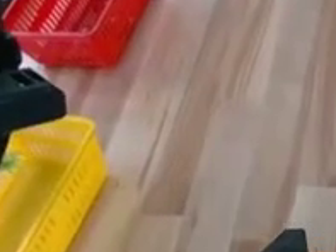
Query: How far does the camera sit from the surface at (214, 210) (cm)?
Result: about 43.9 centimeters
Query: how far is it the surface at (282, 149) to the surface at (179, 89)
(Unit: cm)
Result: about 12.9 centimeters
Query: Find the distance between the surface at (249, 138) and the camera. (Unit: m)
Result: about 0.470 meters
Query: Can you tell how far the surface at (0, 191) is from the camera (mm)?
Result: about 520 millimeters
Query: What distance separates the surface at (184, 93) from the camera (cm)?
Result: about 53.1 centimeters
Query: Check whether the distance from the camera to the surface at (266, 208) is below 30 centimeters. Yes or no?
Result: no
